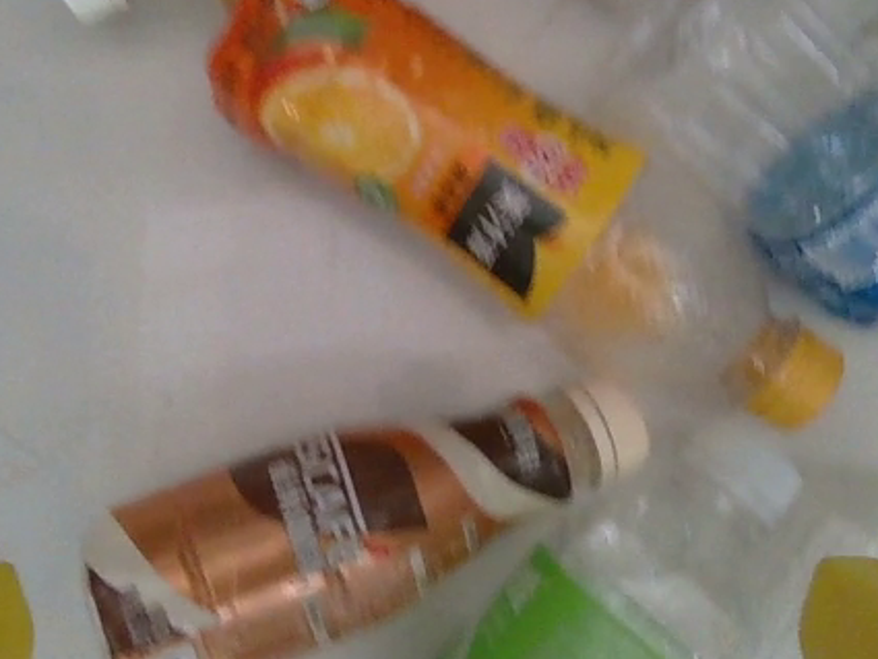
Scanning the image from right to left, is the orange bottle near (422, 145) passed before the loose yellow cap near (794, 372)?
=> no
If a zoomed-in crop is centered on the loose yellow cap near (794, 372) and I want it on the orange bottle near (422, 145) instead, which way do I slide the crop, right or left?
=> left
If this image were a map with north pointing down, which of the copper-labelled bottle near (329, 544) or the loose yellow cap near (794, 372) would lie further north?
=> the copper-labelled bottle
